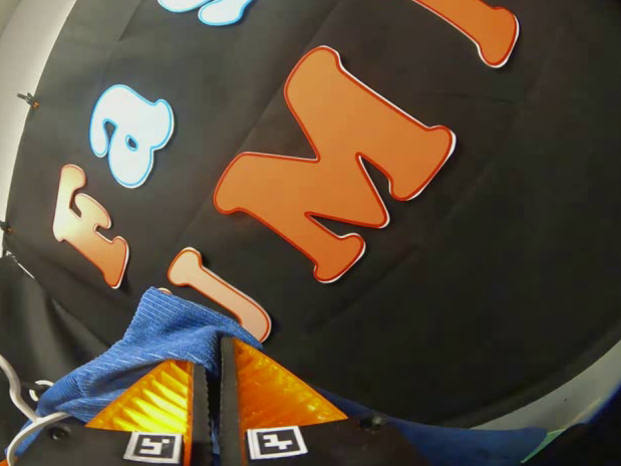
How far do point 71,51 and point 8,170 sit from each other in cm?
55.8

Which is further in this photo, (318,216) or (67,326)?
(67,326)

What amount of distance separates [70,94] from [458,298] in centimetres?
109.0

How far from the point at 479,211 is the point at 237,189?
46.0cm

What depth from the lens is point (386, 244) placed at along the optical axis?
583 millimetres

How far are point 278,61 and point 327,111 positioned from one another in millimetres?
135

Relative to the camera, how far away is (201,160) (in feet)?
1.92

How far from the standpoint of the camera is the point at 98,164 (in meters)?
0.64

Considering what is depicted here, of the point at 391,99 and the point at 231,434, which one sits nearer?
the point at 231,434

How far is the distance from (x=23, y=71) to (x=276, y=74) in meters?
0.94

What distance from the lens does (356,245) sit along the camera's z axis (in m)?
0.59

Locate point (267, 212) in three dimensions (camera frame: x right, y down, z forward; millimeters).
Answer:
(-80, -43, 595)

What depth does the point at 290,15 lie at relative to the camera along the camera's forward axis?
45.4cm

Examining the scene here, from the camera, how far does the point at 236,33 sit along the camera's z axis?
0.49 m

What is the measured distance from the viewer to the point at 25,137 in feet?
2.19

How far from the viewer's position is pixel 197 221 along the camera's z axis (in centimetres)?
63.1

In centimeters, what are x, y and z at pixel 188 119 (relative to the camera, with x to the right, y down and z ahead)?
(-23.2, -25.6, 56.3)

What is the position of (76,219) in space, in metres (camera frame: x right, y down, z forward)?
(-0.627, -0.030, 0.705)

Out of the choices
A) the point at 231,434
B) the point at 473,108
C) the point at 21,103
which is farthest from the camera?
the point at 21,103

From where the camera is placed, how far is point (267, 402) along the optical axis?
9.2 centimetres

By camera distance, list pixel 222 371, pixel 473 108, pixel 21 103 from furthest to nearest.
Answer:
pixel 21 103, pixel 473 108, pixel 222 371

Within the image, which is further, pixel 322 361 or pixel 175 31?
pixel 322 361

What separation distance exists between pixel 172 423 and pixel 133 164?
0.69m
